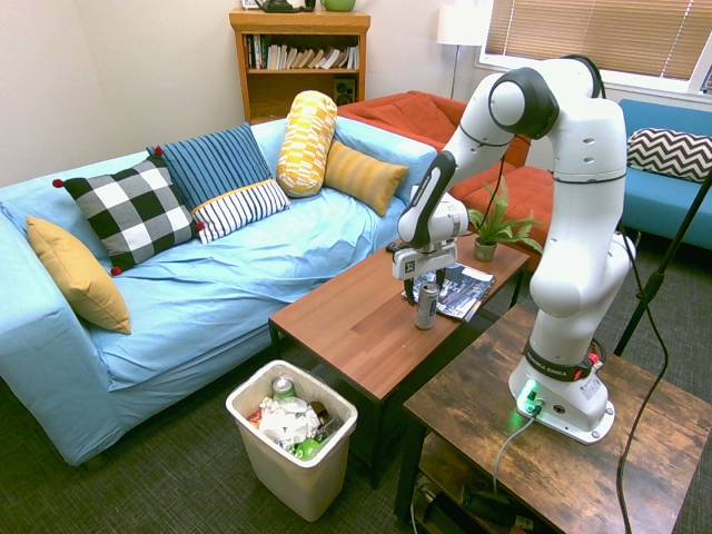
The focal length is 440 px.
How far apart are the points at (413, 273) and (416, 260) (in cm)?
3.4
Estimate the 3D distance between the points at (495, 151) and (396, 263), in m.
0.408
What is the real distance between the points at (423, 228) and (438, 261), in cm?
24.8
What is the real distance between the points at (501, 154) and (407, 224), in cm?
25.3
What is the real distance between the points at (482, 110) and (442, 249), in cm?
44.7
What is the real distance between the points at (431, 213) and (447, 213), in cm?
8.3
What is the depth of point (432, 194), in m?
0.945
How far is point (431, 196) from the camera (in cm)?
94.8
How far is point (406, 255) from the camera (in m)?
1.163
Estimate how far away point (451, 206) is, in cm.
105.4
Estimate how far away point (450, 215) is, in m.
1.040
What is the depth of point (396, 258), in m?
1.168
